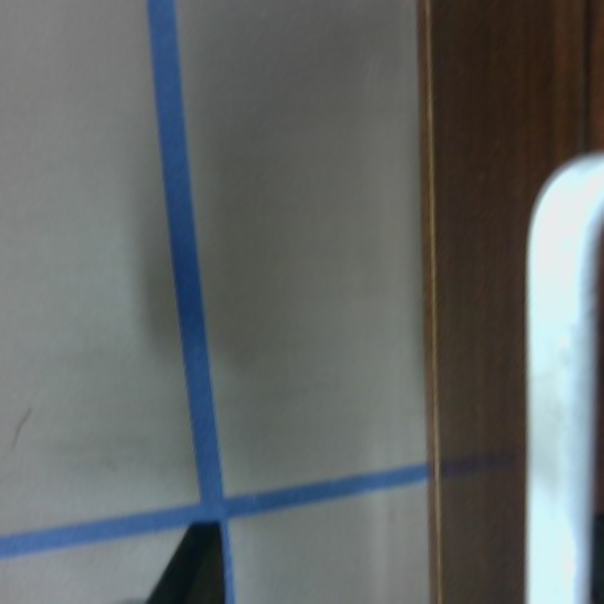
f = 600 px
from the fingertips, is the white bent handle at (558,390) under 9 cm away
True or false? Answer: true
